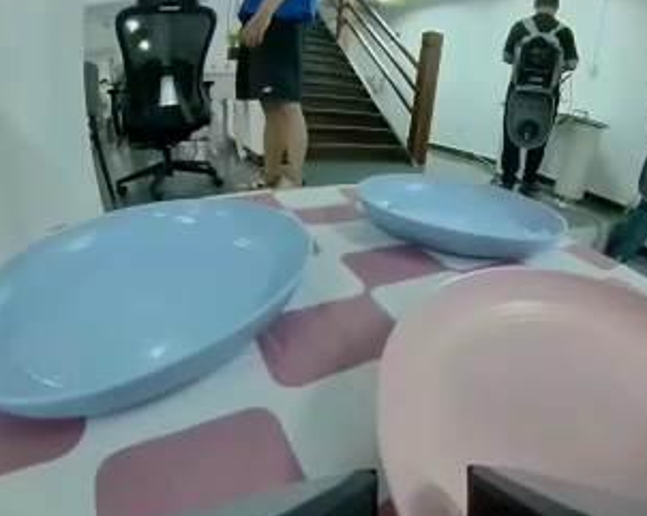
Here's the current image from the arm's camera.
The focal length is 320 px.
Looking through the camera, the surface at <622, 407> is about 4.1 in away.
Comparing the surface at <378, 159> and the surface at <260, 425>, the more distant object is the surface at <378, 159>.
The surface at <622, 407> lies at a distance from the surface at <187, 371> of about 8.3 in.
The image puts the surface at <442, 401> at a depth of 4.6 in.
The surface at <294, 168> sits 65.9 in from the camera.
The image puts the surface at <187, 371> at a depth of 5.4 in.
